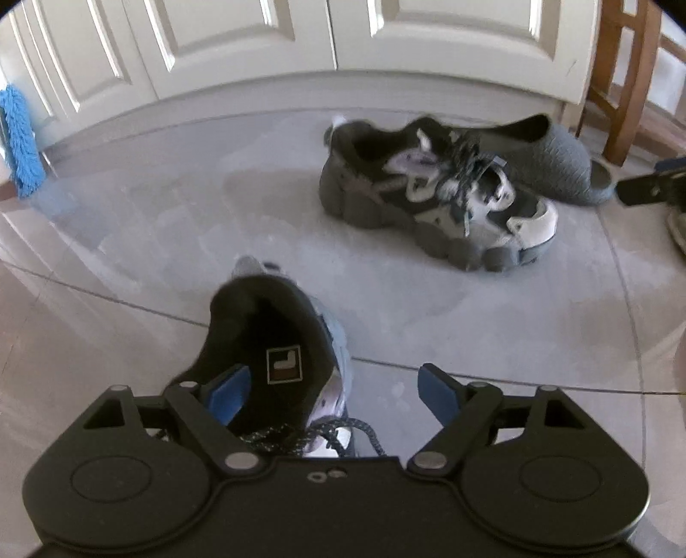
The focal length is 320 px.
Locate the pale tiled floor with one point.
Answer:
[150,223]

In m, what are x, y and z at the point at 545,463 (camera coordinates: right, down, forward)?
(0.044, 0.037, 0.053)

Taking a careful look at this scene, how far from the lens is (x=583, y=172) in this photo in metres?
0.305

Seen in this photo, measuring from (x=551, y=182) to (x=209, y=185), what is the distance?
0.494 metres

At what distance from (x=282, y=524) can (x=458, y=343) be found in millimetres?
258

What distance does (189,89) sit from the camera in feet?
1.571

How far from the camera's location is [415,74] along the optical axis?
0.410 metres

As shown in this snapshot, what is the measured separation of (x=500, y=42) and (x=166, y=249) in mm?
560

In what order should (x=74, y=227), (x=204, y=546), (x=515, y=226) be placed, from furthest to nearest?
1. (x=74, y=227)
2. (x=515, y=226)
3. (x=204, y=546)

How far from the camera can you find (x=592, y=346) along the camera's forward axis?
0.247m

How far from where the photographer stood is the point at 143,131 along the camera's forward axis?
594 mm

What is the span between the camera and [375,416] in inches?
9.69

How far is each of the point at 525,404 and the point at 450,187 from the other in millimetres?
224

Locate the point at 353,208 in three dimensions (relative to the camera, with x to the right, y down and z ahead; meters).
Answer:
(0.011, -0.091, 0.334)

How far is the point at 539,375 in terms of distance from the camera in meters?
0.242

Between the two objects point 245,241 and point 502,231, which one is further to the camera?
point 245,241

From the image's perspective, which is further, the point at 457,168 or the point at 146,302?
the point at 146,302

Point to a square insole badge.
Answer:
(284, 364)

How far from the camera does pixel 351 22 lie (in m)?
0.346
